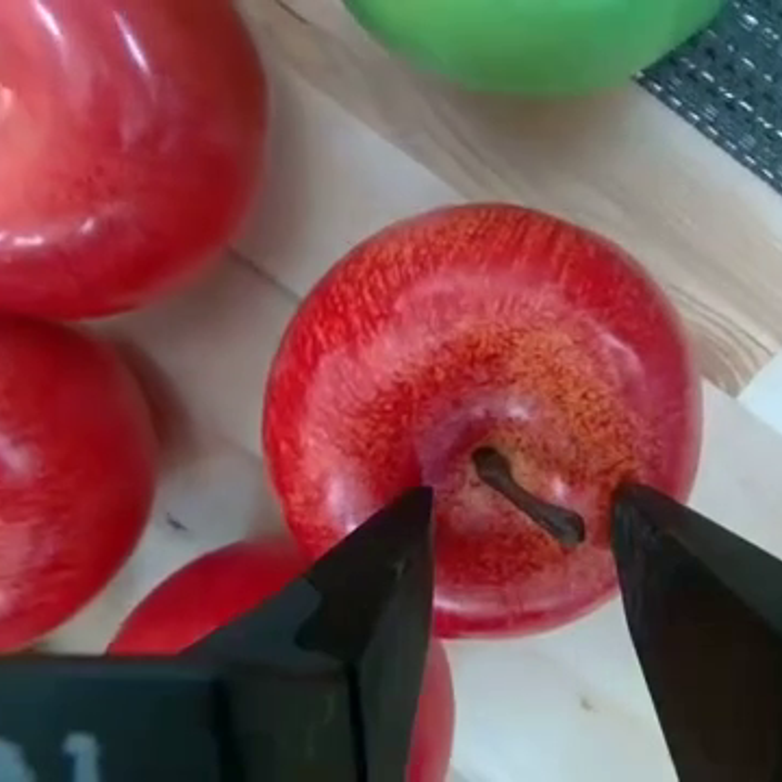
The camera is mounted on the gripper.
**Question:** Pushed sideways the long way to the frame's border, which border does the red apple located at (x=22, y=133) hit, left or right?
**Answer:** right

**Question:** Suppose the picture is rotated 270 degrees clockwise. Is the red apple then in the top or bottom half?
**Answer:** bottom

